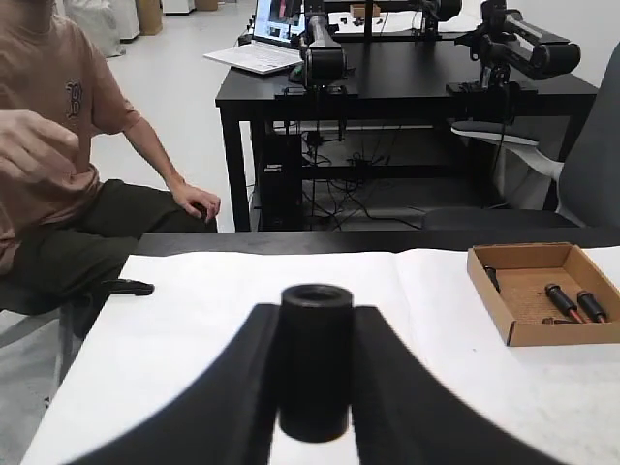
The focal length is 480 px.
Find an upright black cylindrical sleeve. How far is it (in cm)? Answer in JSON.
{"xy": [316, 383], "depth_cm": 10.8}
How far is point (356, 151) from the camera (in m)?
2.730
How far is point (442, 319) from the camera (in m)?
0.621
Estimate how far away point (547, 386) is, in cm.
53.2
